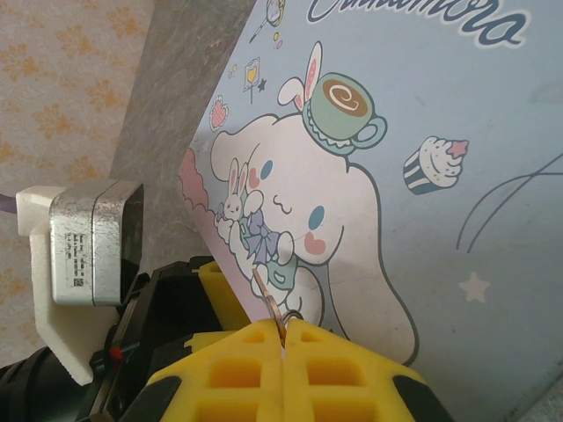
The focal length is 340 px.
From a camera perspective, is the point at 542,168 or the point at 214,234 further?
the point at 214,234

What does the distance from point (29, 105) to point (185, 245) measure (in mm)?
440

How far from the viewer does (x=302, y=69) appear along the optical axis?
0.431ft

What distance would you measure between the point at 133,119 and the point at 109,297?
19.61 inches

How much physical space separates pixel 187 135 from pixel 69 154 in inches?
13.73

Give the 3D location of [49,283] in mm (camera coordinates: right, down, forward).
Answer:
(-82, 26, 119)

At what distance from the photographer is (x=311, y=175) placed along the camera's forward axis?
0.12 metres

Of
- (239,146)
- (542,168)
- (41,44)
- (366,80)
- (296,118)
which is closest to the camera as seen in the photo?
(542,168)

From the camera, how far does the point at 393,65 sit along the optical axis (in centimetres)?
10.1

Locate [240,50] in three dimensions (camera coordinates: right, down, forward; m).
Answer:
(-0.022, -0.079, 0.171)

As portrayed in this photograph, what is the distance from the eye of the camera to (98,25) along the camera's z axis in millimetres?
604

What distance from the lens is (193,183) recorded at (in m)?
0.18

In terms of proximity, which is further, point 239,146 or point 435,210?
point 239,146

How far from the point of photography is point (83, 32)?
1.937 ft

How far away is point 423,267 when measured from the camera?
0.08 metres

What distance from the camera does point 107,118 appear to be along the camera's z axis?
0.63 meters

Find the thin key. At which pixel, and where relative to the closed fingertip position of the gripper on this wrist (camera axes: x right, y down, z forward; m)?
(266, 294), offset (-0.007, -0.005, 0.026)

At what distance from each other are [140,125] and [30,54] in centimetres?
22.8
